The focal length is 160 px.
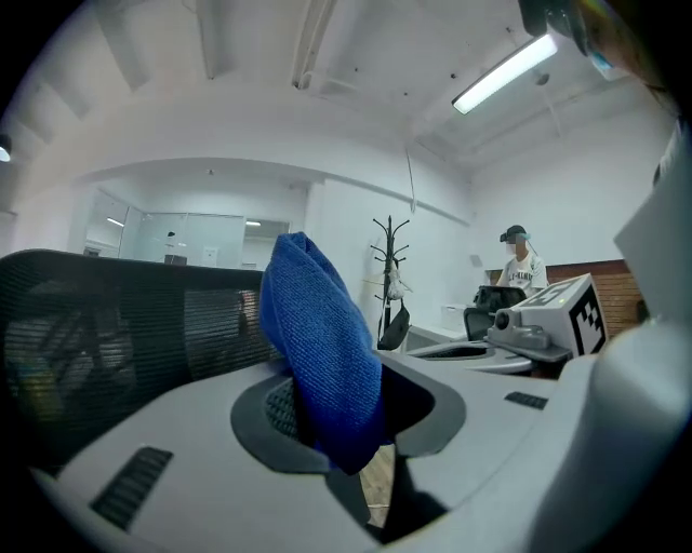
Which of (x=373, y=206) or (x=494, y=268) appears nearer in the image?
(x=373, y=206)

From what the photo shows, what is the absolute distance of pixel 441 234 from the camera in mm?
1939

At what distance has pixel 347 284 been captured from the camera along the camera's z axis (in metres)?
1.452

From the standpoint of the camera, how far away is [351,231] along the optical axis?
4.874 feet

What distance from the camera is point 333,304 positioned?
0.271 ft

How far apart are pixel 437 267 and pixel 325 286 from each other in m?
2.127

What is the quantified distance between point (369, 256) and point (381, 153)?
1.244 m

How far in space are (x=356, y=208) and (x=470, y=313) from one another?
1.310m

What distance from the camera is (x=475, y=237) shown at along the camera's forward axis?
7.392ft

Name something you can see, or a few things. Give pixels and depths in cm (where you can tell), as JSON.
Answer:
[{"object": "person", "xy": [521, 262]}, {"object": "cloth", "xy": [324, 356], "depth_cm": 7.0}]

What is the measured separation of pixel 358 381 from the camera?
70 millimetres

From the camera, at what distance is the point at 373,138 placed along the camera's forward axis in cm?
160.3

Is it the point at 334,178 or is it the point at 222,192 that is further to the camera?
the point at 222,192

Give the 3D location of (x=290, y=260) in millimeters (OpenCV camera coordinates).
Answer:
(-30, -8, 89)

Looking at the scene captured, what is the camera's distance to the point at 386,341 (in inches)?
44.09

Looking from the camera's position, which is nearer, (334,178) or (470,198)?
(334,178)

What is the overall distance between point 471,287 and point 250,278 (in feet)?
9.448

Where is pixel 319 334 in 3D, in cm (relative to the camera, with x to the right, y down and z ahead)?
(-1.2, 2.8, 7.3)
